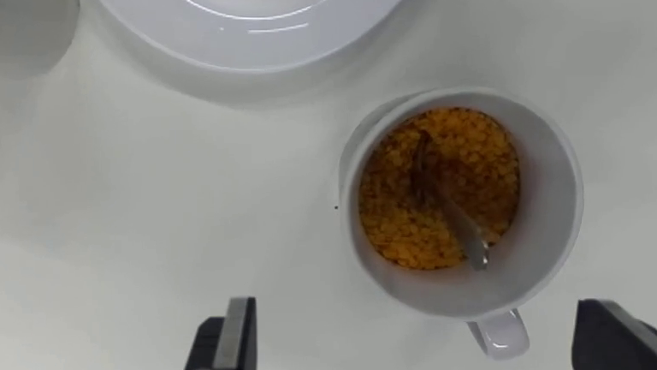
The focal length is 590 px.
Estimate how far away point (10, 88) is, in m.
0.313
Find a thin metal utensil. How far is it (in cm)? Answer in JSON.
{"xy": [464, 226], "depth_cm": 26.7}
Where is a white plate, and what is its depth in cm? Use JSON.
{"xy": [255, 5], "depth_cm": 29.2}
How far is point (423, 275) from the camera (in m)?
0.270
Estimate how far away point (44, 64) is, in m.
0.300
